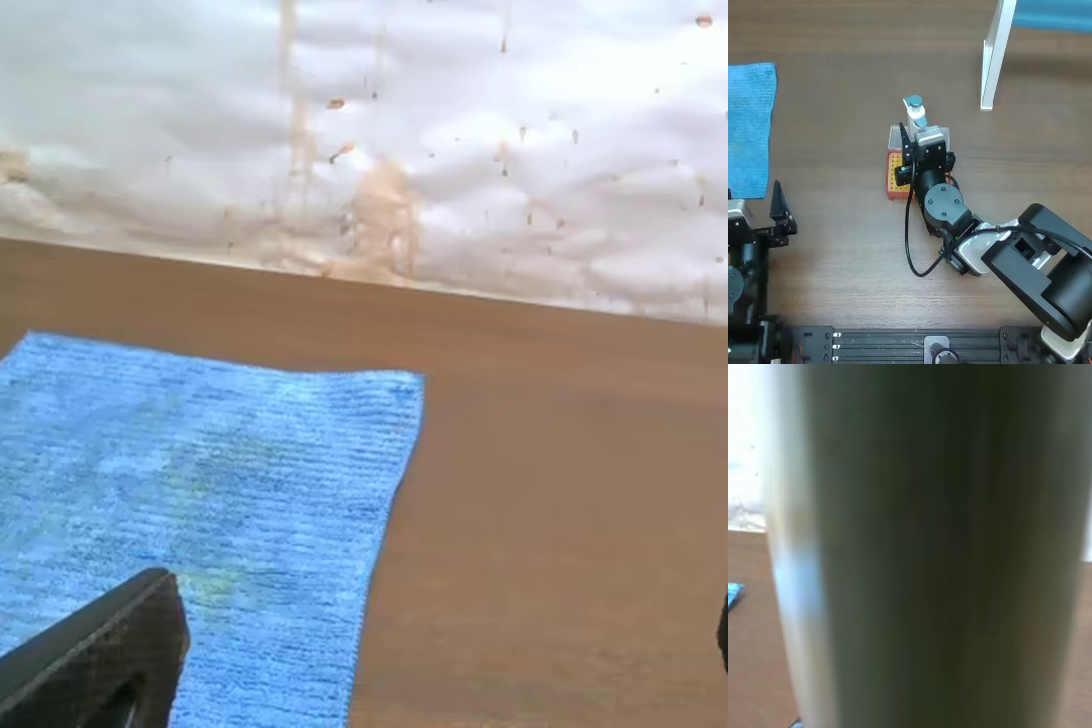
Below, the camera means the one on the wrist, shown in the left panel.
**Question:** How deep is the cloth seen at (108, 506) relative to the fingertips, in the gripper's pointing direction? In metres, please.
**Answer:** 0.188 meters.

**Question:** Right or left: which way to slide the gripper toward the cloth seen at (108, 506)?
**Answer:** Left.

